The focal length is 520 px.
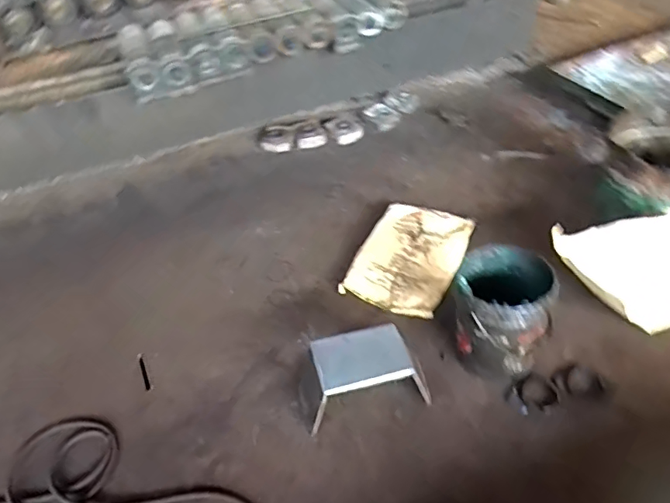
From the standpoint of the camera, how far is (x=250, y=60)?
268.5 cm

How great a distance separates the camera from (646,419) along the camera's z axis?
1562 mm

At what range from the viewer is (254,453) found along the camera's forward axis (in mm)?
1635

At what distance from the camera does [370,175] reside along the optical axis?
103.35 inches

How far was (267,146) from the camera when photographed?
2.82 m

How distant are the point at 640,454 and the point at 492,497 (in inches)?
17.22

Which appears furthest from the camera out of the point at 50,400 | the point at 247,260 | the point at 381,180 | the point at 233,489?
the point at 381,180

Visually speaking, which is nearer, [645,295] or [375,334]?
[375,334]

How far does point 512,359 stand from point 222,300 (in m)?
1.09

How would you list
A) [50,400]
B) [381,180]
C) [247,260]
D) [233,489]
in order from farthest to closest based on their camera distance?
[381,180]
[247,260]
[50,400]
[233,489]

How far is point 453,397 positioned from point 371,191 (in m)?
1.13

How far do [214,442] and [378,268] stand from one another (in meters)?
0.90

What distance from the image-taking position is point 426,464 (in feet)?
5.22

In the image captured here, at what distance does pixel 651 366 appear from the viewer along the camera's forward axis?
1705 millimetres

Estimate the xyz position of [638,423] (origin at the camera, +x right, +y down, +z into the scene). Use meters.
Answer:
(0.908, 0.514, 1.559)

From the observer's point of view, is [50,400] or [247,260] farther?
[247,260]

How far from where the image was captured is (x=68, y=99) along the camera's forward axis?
2396 millimetres

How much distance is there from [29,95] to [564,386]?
251.3 cm

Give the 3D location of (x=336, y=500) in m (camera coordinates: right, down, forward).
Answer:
(0.003, 0.737, 1.546)

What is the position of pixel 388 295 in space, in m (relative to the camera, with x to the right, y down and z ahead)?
(0.207, 0.171, 2.034)

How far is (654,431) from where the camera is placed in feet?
5.01

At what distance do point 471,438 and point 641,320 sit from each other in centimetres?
75.2

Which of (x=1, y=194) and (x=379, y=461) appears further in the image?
(x=1, y=194)
